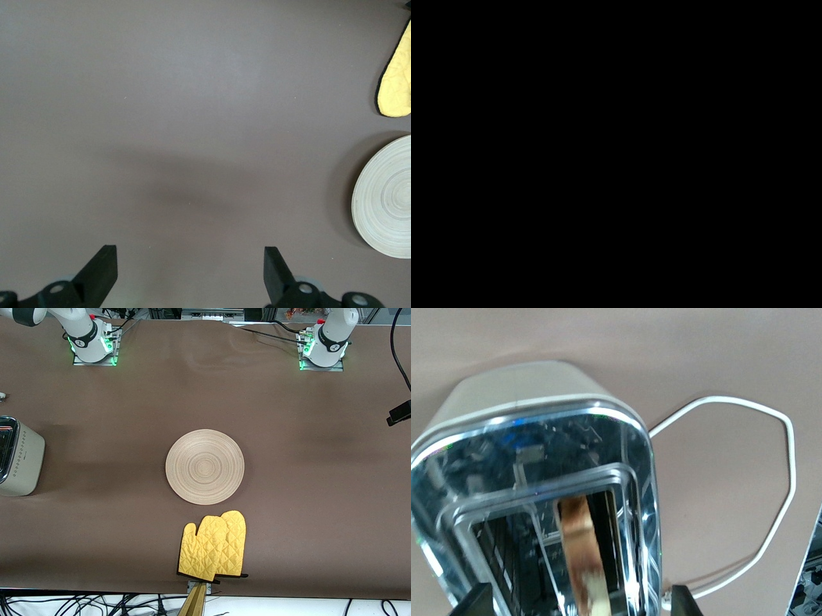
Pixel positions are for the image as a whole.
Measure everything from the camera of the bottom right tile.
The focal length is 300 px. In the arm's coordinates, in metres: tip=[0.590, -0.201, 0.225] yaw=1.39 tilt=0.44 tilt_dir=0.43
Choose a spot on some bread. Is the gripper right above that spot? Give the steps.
Bread: at (584, 574)
Going straight down, the gripper lands at: (575, 558)
Gap right in the picture: about 0.004 m
Gap up in the picture: about -0.013 m
Picture right, in the arm's axes = (cos(yaw), sin(yaw)) = (cos(1.39), sin(1.39)) = (0.180, 0.984)
Picture up, in the arm's axes = (-sin(yaw), cos(yaw)) = (-0.984, 0.180)
Move = gap right * picture right + gap up * picture up = 0.004 * (0.180, 0.984) + (-0.013) * (-0.984, 0.180) = (0.014, 0.002) m
New position = tip + move = (0.590, -0.201) + (0.014, 0.002) = (0.604, -0.199) m
Distance to move = sqrt(0.014^2 + 0.002^2) = 0.014 m
Lined up (within 0.02 m)? 0.014 < 0.02, so yes
